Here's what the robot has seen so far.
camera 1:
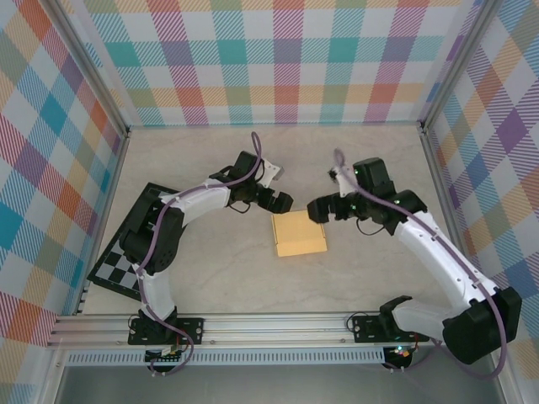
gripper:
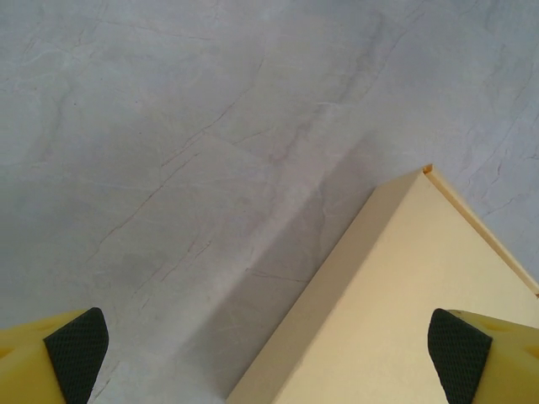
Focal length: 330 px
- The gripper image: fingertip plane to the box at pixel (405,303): 1.8 in
